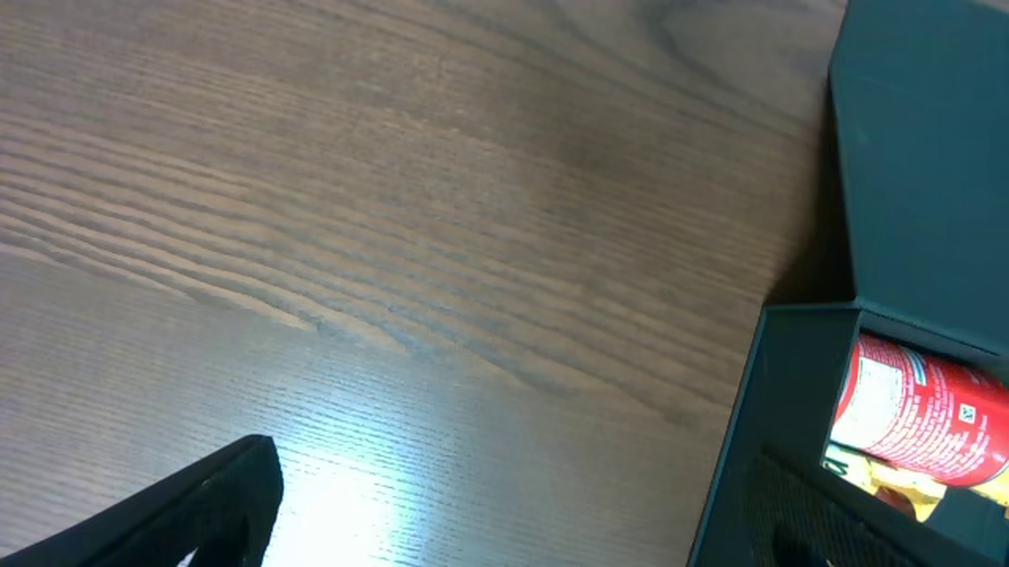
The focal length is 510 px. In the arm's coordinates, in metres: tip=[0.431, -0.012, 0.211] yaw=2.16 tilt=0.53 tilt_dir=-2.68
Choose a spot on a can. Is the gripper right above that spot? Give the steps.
Can: at (923, 407)
Spot straight below the gripper: (478, 364)
Error right in the image ~ 0.221 m
Error up in the image ~ -0.014 m
Image right, in the arm's axes = (cos(yaw), sin(yaw)) = (cos(2.16), sin(2.16)) = (-0.556, 0.831)
Image up, in the arm's axes = (-sin(yaw), cos(yaw)) = (-0.831, -0.556)
Move = error right * image right + error up * image up = 0.221 * (-0.556, 0.831) + (-0.014) * (-0.831, -0.556) = (-0.111, 0.191) m
New position = tip + move = (0.431, -0.012) + (-0.111, 0.191) = (0.320, 0.179) m
Length of the move = sqrt((-0.111)**2 + 0.191**2) = 0.221 m
Lined up (within 0.02 m)? 0.221 >= 0.02, so no
